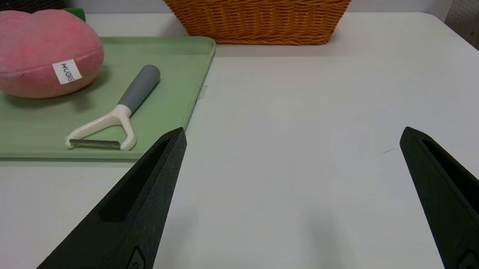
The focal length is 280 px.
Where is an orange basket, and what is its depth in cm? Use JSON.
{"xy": [239, 17], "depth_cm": 41.0}
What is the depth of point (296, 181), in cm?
24.1
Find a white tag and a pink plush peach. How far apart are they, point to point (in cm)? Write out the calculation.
White tag: pixel (67, 73), depth ≈ 29.1 cm
Pink plush peach: pixel (42, 43), depth ≈ 28.6 cm
Difference in the image plane ≈ 3.7 cm
Depth difference = 29.1 - 28.6 = 0.5 cm
Total distance = sqrt(difference in the image plane^2 + depth difference^2) = sqrt(3.7^2 + 0.5^2) = 3.7 cm
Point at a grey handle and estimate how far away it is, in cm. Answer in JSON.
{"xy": [141, 86], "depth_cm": 32.4}
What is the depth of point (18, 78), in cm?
28.2
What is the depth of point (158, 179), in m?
0.09
